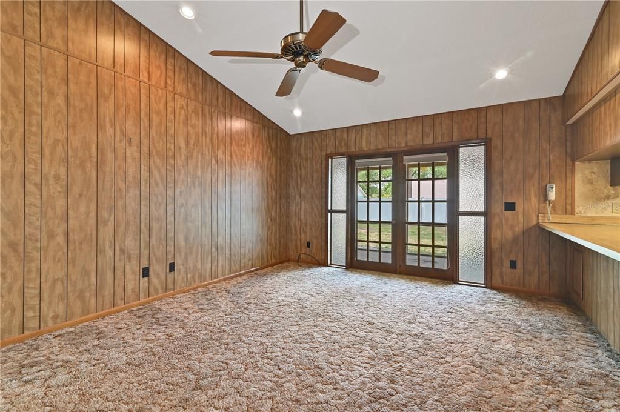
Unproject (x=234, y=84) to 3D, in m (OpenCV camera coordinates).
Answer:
(-1.09, -1.76, 4.11)

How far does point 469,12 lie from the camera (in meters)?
2.51

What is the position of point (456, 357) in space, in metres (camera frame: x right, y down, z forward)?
(1.10, 1.14, 2.12)

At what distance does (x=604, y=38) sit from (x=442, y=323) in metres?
2.77

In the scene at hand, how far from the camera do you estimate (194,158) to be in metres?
3.77

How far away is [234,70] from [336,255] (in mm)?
3398

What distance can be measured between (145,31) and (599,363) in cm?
520

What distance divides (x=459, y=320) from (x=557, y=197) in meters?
2.11

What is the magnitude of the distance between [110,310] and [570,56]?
17.6 ft

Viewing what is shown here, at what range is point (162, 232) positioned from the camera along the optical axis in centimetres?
344

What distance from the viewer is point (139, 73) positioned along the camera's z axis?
320 cm

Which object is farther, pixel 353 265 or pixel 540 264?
pixel 353 265

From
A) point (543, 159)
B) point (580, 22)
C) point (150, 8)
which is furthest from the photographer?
point (543, 159)

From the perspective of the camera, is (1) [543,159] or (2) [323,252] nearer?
(1) [543,159]

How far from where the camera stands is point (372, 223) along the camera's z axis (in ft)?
15.9

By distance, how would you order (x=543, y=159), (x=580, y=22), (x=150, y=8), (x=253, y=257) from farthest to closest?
(x=253, y=257), (x=543, y=159), (x=150, y=8), (x=580, y=22)

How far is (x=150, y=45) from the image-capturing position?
3.30 metres

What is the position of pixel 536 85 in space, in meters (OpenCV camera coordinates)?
(2.69, -1.43, 3.37)

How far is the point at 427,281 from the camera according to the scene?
419 centimetres

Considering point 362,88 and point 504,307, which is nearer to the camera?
point 504,307

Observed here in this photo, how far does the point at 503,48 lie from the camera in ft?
9.39

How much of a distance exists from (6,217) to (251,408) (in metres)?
2.48

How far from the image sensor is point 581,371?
6.42ft
